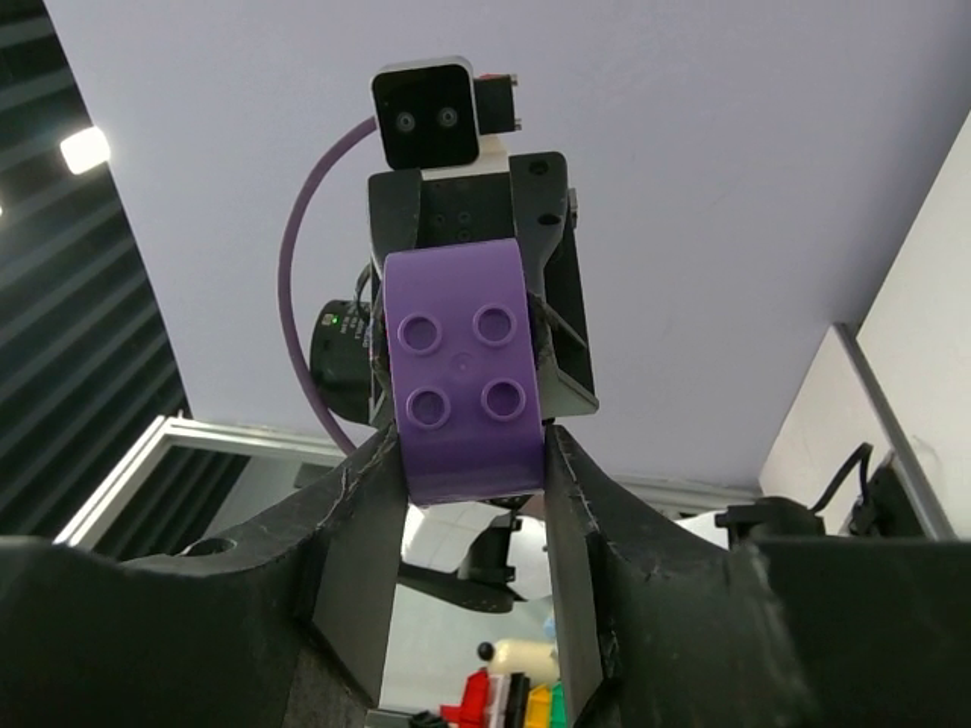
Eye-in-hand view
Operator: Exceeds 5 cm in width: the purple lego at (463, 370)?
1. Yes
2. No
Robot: 2
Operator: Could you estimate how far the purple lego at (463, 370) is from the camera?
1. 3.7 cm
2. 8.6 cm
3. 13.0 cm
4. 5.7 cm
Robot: 3
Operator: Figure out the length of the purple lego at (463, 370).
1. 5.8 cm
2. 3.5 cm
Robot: 1
